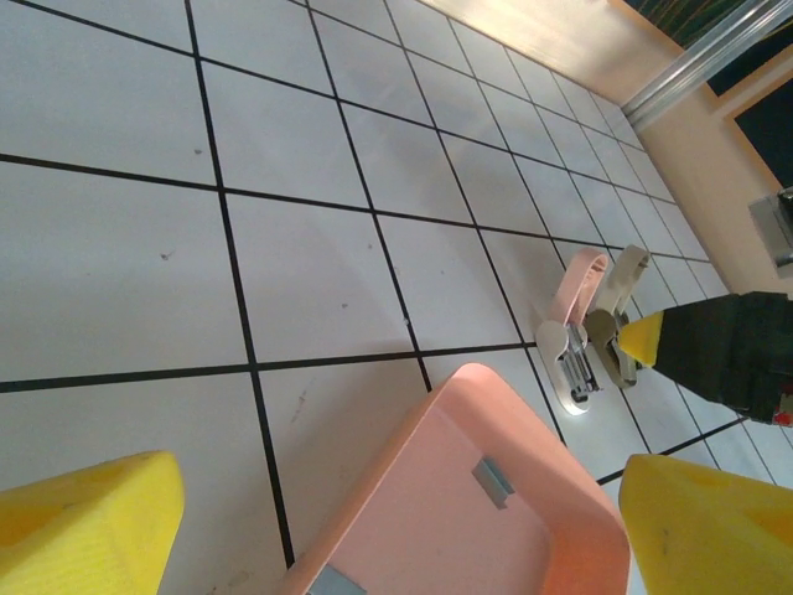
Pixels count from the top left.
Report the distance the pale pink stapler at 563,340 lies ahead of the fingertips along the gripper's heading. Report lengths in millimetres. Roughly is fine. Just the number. 224
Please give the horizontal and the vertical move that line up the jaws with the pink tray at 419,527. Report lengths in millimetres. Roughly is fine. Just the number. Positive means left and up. -10, -126
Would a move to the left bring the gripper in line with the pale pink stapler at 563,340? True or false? false
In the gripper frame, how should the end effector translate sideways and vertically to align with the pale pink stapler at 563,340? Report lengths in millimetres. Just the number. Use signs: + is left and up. -114, -103
